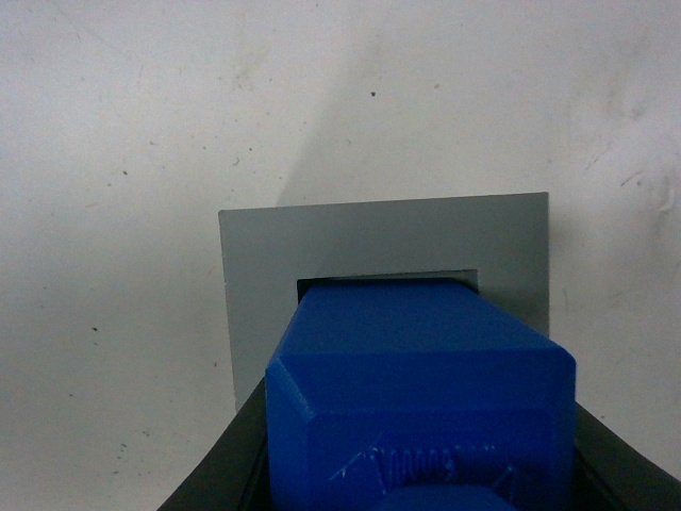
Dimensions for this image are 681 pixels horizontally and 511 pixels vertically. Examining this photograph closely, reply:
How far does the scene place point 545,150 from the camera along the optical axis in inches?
7.58

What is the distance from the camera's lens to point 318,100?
0.19m

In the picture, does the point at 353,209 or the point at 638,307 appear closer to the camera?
the point at 353,209

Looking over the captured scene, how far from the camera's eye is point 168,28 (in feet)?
0.61

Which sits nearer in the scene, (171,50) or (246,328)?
(246,328)

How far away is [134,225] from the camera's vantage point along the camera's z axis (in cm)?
19.4

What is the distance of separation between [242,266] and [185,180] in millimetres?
92

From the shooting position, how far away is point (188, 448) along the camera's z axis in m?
0.21

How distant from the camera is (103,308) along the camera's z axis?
7.80 inches

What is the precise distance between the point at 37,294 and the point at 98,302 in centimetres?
2.9

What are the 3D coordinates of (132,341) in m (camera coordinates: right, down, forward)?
(-0.099, 0.038, 0.200)

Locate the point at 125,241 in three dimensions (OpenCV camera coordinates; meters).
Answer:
(-0.100, -0.009, 0.195)

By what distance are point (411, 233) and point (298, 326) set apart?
0.05 meters

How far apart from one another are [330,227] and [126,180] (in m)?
0.12

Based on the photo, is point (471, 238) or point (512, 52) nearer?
point (471, 238)

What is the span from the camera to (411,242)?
4.60 inches

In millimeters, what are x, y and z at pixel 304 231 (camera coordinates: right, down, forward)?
(-10, -8, 118)

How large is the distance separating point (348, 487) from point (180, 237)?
0.531ft

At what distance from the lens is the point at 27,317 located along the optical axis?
0.20 meters

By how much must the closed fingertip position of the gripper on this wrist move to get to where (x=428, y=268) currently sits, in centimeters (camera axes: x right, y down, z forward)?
(1.6, -2.0, 1.7)

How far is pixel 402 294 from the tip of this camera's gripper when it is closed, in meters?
0.02

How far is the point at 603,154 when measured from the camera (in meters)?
0.19

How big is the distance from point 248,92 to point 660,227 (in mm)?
201

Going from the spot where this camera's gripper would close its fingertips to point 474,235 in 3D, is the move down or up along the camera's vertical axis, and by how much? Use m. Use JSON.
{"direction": "up", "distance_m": 0.029}

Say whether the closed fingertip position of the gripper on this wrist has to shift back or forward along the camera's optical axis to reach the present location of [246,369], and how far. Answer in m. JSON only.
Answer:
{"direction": "forward", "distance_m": 0.023}
